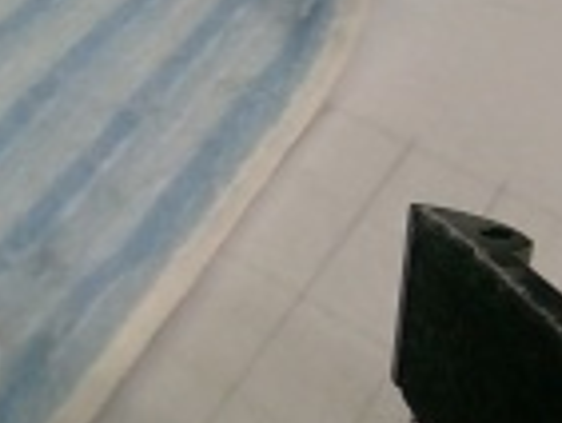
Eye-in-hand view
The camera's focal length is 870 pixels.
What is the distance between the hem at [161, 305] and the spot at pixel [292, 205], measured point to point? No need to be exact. Best guess: 4 cm.
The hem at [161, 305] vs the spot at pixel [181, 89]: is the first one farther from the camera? No.
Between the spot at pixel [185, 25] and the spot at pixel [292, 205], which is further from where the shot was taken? The farther one is the spot at pixel [185, 25].
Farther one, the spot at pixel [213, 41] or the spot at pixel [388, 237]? Probably the spot at pixel [213, 41].
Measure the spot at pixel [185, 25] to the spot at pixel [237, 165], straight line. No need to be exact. Best guess: 4 cm.
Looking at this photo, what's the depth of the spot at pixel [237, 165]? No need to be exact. 18 cm from the camera.
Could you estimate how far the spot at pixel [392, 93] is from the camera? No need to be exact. It's about 20 cm away.
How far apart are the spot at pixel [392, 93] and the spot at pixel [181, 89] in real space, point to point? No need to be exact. roughly 5 cm
